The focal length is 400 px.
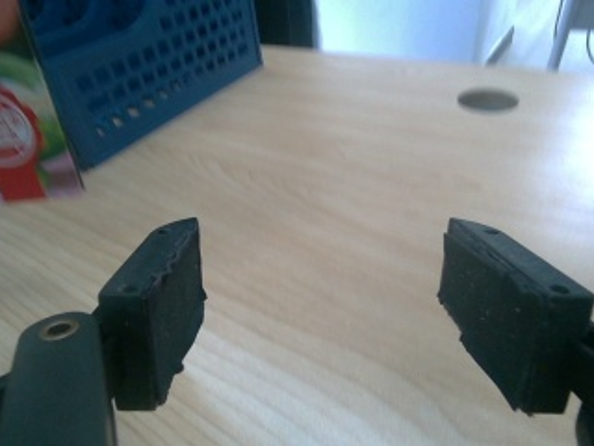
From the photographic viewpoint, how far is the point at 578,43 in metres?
1.977

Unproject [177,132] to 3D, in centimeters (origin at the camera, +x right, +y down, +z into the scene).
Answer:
(-11.4, -8.6, 38.1)

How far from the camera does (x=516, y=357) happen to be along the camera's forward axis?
70mm

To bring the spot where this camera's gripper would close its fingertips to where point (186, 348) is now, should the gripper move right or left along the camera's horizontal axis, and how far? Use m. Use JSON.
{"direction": "left", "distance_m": 0.029}

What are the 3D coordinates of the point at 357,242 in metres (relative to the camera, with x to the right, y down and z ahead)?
(0.035, 0.012, 0.240)

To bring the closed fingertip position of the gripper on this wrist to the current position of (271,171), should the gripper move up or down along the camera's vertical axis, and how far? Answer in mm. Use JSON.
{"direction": "up", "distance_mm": 45}

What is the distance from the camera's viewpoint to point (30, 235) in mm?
280

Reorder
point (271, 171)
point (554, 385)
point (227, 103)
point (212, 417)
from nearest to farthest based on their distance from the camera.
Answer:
point (554, 385) < point (212, 417) < point (271, 171) < point (227, 103)

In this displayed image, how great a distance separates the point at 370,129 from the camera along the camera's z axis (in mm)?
343

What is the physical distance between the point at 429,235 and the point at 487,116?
16.3 cm

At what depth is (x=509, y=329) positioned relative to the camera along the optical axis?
0.071 metres

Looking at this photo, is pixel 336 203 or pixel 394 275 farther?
pixel 336 203

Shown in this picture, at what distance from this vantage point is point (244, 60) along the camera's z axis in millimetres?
469

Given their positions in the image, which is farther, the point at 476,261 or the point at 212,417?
the point at 212,417

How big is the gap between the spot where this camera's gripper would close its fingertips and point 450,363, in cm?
10.4

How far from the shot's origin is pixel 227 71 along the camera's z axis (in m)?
0.451

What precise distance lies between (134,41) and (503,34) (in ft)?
6.928

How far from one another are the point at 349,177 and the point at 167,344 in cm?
23.4

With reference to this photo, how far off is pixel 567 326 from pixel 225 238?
0.693 ft

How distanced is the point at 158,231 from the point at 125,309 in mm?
27

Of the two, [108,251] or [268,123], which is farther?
[268,123]

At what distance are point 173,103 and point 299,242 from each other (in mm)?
238

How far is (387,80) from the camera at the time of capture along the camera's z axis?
42.1 cm

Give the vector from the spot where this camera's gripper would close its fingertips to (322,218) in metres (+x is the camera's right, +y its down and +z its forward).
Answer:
(0.010, -0.009, 0.148)

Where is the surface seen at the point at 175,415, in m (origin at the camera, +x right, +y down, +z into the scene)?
(-0.052, 0.083, 0.172)

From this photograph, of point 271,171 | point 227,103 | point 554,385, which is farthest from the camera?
point 227,103

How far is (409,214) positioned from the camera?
0.833ft
